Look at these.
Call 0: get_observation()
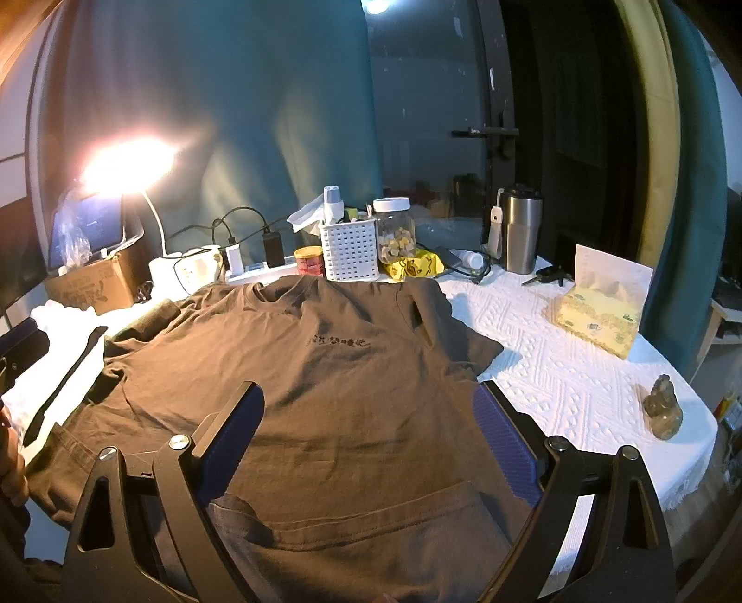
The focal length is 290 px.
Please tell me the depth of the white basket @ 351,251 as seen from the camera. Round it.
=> approximately 49 cm
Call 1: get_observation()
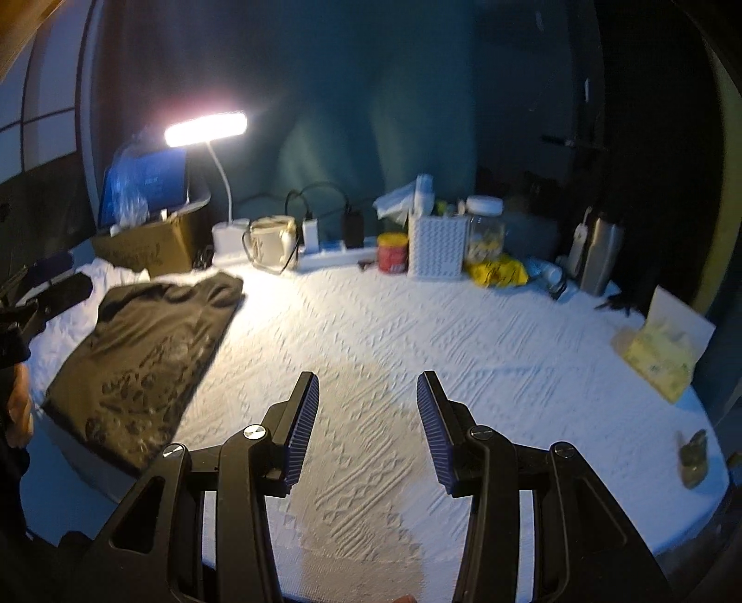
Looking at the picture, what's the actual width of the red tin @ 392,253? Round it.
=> approximately 5 cm
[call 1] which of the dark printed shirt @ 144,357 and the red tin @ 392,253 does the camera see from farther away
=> the red tin
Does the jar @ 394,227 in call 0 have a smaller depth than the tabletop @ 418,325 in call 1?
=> no
